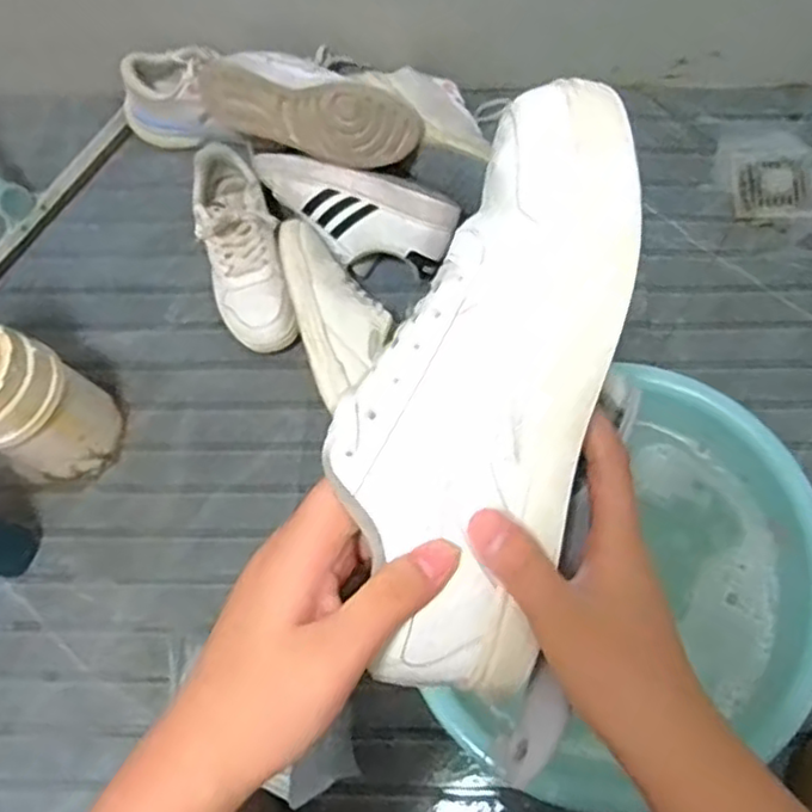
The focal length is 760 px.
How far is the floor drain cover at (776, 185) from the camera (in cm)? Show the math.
Edge pixels: (733, 190), (809, 189)
True span ≈ 9.5 cm
Span in pixels = sqrt((809 - 733)^2 + (190 - 189)^2) = 76 px
Distance from the camera = focal length * true span / span in pixels = 760 * 9.5 / 76 = 95.0 cm
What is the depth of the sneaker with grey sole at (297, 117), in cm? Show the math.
Edge pixels: (197, 72), (420, 144)
True span ≈ 26.4 cm
Span in pixels = sqrt((420 - 197)^2 + (144 - 72)^2) = 234 px
Distance from the camera = focal length * true span / span in pixels = 760 * 26.4 / 234 = 85.7 cm
